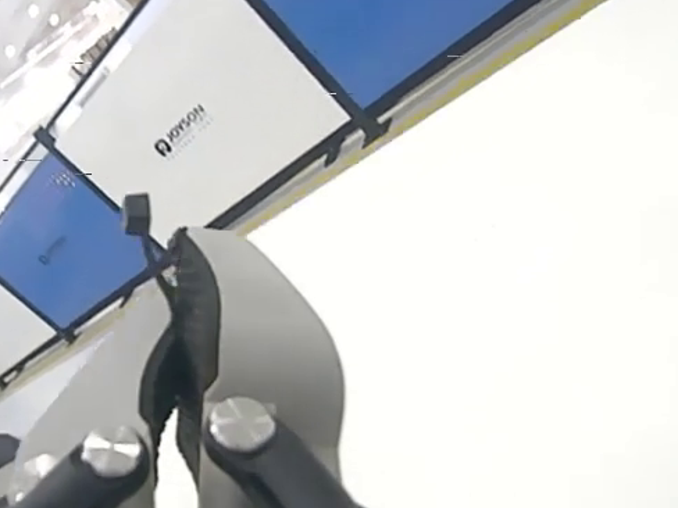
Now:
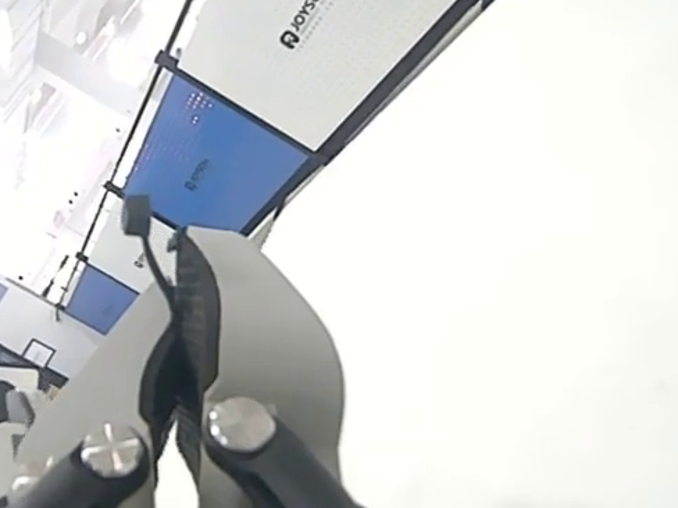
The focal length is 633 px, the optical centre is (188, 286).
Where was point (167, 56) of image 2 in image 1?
[46, 132]
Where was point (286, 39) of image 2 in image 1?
[160, 146]
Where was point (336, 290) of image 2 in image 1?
hidden
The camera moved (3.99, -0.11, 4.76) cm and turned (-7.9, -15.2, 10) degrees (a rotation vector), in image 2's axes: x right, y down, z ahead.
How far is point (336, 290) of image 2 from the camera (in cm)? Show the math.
In image 1: hidden, so can't triangulate
Depth ≈ 44.9 cm
